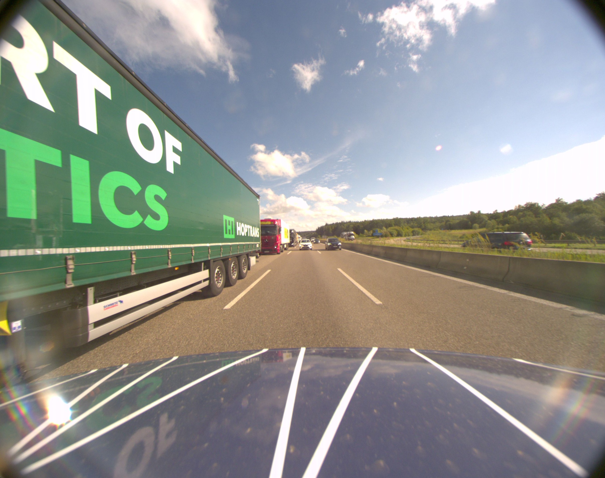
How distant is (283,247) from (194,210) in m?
22.6

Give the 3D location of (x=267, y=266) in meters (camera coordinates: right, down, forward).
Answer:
(-2.24, 1.57, 13.21)

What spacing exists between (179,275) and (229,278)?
6.38 feet

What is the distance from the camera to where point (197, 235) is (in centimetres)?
472

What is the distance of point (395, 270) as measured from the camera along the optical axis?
1076cm

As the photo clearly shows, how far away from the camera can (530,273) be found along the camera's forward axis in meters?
6.24

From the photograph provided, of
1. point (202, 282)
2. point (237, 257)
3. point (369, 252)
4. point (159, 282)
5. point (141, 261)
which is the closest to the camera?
point (141, 261)

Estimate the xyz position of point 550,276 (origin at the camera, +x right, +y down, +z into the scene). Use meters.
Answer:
(6.69, 0.96, 5.77)

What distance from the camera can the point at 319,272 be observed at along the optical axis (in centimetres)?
1043

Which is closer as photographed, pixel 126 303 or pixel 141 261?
pixel 141 261

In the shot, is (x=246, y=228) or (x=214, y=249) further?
(x=246, y=228)

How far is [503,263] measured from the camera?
23.4ft

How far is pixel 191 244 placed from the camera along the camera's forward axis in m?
4.46

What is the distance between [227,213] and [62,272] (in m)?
4.67

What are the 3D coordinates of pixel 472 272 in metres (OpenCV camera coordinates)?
(6.58, 1.21, 8.30)

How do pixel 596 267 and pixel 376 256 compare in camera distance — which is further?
pixel 376 256

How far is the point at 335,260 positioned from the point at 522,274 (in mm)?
10227

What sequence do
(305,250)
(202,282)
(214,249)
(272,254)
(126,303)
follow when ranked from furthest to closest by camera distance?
(305,250)
(272,254)
(214,249)
(202,282)
(126,303)

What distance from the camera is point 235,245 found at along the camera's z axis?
7.37 metres

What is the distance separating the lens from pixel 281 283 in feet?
26.7

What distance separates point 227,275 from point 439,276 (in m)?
8.27

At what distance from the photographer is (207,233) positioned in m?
5.28

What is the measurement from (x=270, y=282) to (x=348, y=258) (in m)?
10.4
